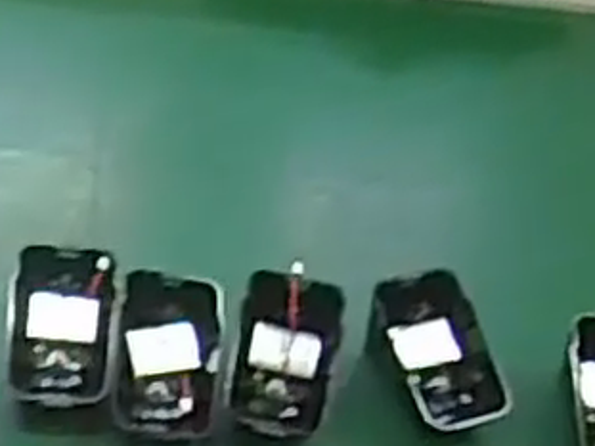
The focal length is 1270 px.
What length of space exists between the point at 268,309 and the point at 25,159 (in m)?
0.169

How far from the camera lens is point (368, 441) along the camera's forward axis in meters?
0.553

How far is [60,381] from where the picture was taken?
53.2cm

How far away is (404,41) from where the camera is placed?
2.500 ft

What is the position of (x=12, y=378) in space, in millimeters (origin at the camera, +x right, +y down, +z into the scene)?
(-117, 64, 517)

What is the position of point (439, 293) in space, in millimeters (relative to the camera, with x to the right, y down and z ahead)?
(62, 31, 573)

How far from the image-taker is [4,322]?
519 millimetres

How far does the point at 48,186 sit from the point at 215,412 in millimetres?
155

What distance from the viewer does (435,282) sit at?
0.577m

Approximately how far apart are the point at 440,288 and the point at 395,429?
6.6cm

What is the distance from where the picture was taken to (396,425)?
0.564 m

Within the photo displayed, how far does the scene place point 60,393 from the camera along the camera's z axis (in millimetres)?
517

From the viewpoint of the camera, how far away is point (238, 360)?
0.545 meters

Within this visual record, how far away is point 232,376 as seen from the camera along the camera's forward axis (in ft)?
1.749

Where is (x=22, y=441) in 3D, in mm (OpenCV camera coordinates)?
(-112, 89, 512)
